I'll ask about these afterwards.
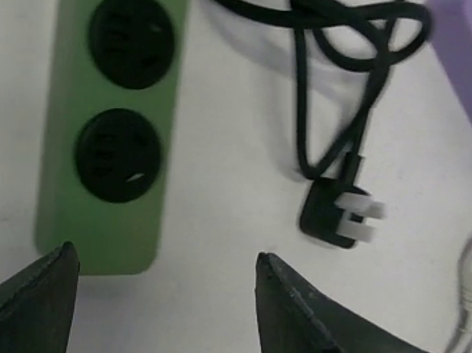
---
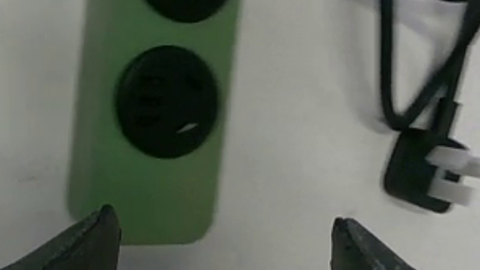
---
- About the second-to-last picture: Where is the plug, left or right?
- right
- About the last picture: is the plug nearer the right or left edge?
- right
